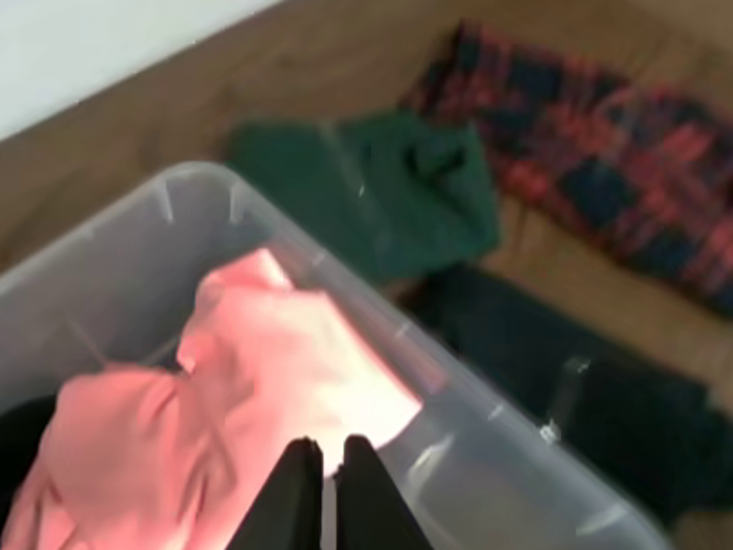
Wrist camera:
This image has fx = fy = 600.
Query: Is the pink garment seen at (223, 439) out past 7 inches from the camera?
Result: yes
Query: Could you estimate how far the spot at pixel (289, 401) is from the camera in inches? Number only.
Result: 9.9
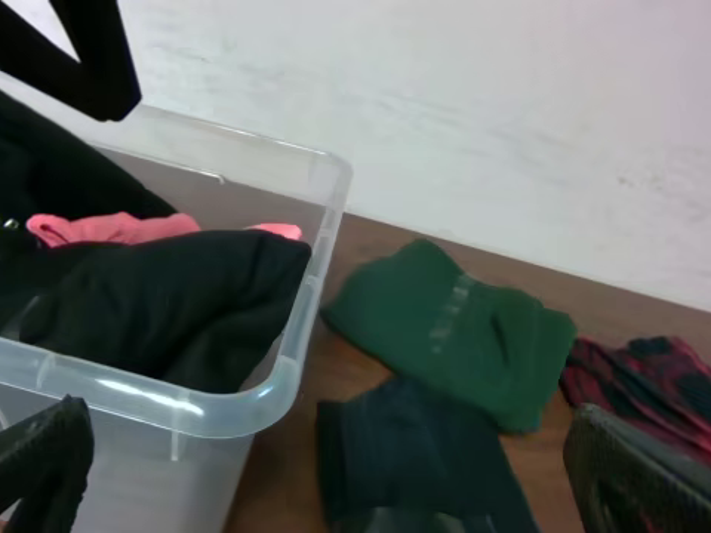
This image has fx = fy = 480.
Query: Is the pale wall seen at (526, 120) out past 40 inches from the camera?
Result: no
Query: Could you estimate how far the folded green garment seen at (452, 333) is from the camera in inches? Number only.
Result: 14.2
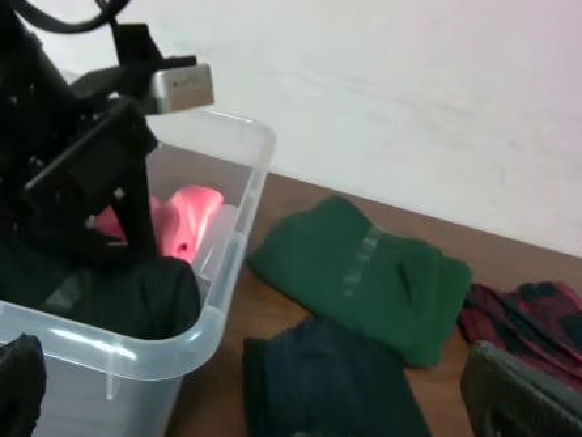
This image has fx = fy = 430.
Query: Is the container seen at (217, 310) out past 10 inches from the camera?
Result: no
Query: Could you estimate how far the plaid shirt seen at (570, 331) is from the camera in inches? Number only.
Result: 16.0
